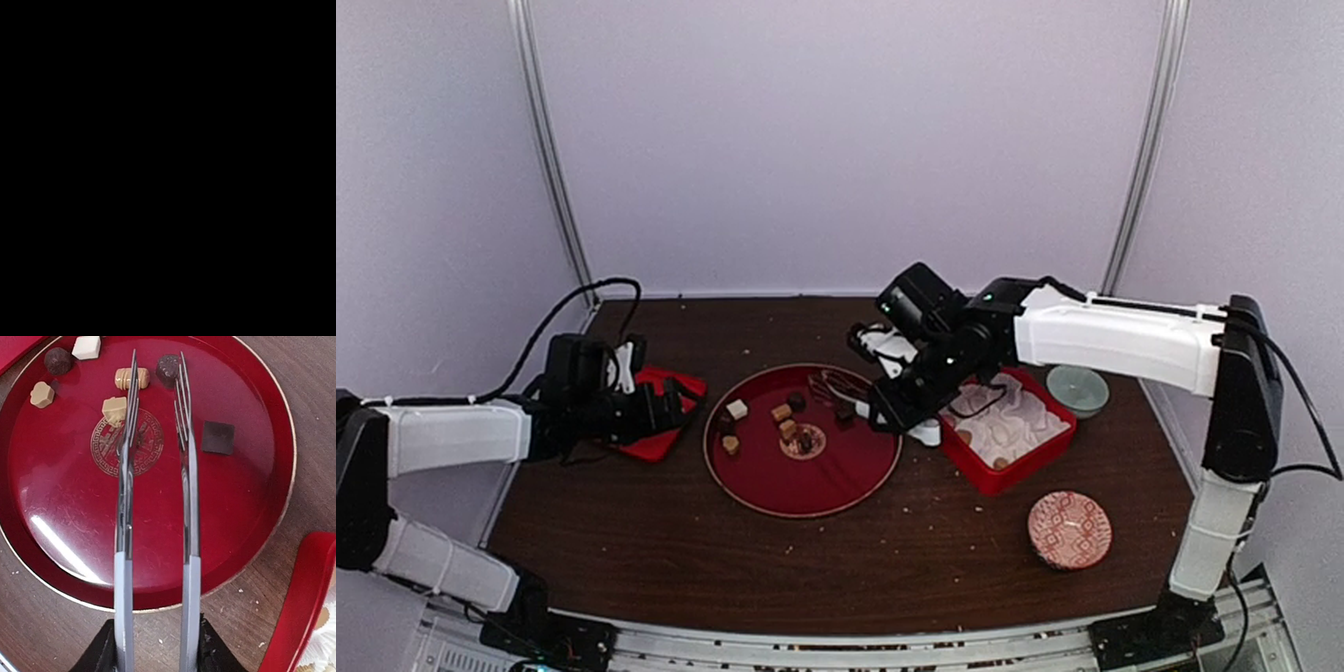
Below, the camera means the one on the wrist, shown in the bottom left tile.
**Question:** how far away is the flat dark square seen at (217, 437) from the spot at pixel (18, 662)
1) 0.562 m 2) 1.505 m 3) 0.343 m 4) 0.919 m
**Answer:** 3

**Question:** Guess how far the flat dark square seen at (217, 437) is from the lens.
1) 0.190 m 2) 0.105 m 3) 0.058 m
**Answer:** 1

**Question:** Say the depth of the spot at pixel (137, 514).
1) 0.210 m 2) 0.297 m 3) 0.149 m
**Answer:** 1

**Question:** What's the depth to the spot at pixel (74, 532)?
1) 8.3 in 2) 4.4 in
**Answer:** 1

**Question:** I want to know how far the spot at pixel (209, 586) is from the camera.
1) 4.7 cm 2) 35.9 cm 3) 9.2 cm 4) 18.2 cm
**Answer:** 4

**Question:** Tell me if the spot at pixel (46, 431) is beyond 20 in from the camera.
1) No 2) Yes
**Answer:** 1

